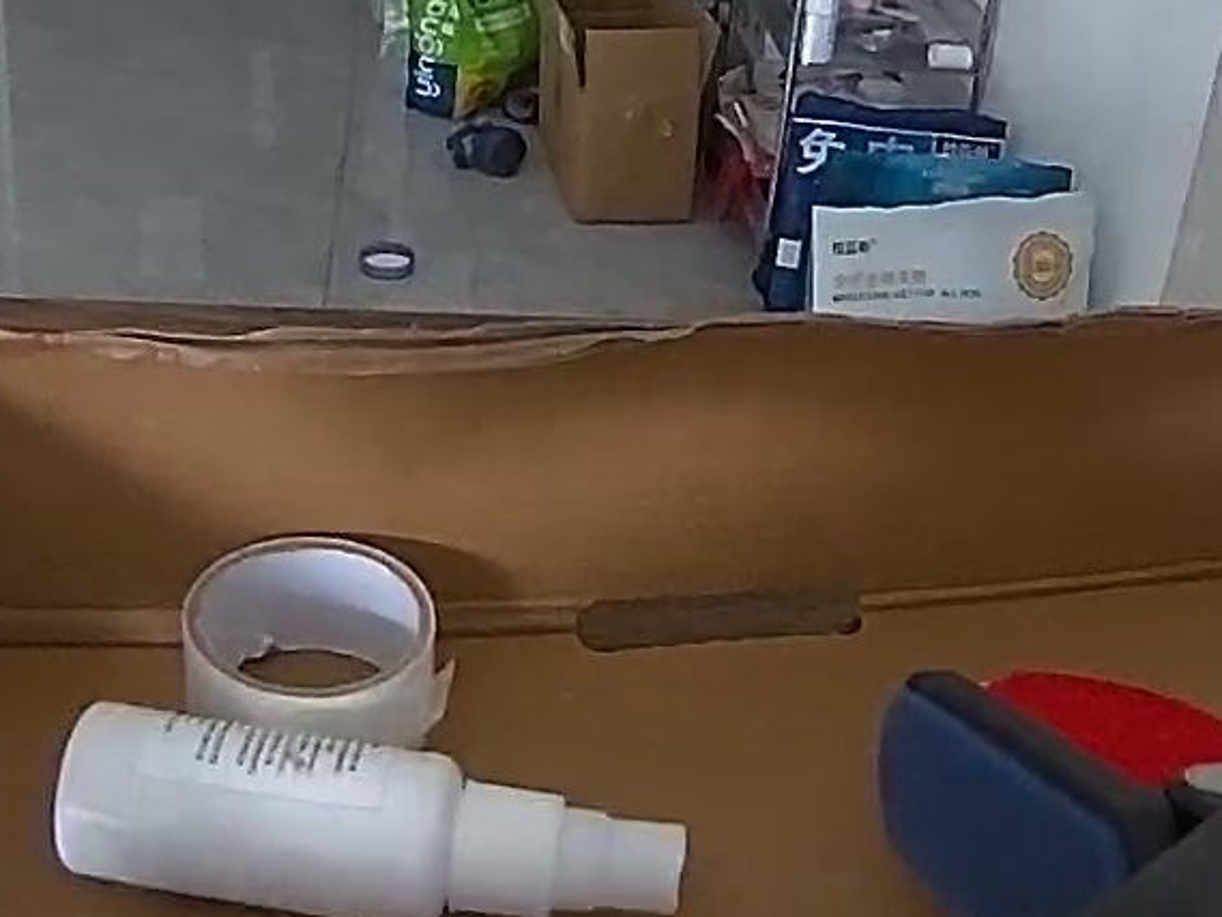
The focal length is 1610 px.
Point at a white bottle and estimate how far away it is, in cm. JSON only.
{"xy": [185, 806], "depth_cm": 23.5}
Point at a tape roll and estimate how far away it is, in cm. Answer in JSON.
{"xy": [353, 602], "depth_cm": 28.5}
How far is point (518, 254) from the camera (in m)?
2.089
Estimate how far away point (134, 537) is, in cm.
29.2
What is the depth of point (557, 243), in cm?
212.1
